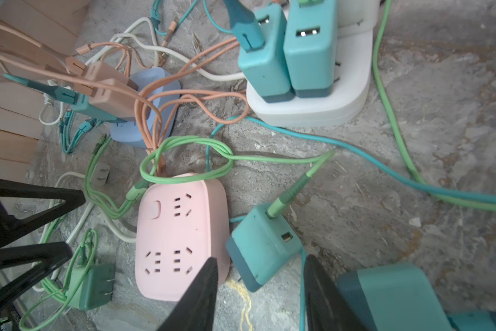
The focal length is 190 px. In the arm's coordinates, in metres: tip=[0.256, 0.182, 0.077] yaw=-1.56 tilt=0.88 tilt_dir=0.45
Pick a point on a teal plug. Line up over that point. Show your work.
Teal plug: at (244, 24)
Going straight down, the gripper lands at: (277, 255)
Gap right in the picture ≈ 0.011 m (as if seen from straight overhead; perspective puts the point's pixel left of the landing spot)
Gap up in the picture ≈ 0.110 m
Picture right, in the arm's axes = (cos(yaw), sin(yaw)) = (cos(-1.56), sin(-1.56)) = (0.011, -1.000)
Picture up, in the arm's axes = (-sin(yaw), cos(yaw)) = (1.000, 0.011)
Move = gap right × picture right + gap up × picture up = 0.011 × (0.011, -1.000) + 0.110 × (1.000, 0.011) = (0.110, -0.010) m
Goal = tip + move = (0.256, 0.182) + (0.110, -0.010) = (0.366, 0.172) m
Length of the move = √(0.110² + (-0.010)²) = 0.110 m
Lined up to begin with (within 0.02 m)? 0.110 ≥ 0.02, so no
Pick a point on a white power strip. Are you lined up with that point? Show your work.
White power strip: at (330, 110)
Going straight down, the gripper lands at: (277, 255)
Gap right in the picture ≈ 0.042 m
Gap up in the picture ≈ 0.090 m
Picture right, in the arm's axes = (cos(yaw), sin(yaw)) = (cos(-1.56), sin(-1.56)) = (0.011, -1.000)
Picture up, in the arm's axes = (-sin(yaw), cos(yaw)) = (1.000, 0.011)
Move = gap right × picture right + gap up × picture up = 0.042 × (0.011, -1.000) + 0.090 × (1.000, 0.011) = (0.090, -0.041) m
Goal = tip + move = (0.256, 0.182) + (0.090, -0.041) = (0.346, 0.141) m
Length of the move = √(0.090² + (-0.041)²) = 0.099 m
Lined up (within 0.02 m)? 0.099 ≥ 0.02, so no
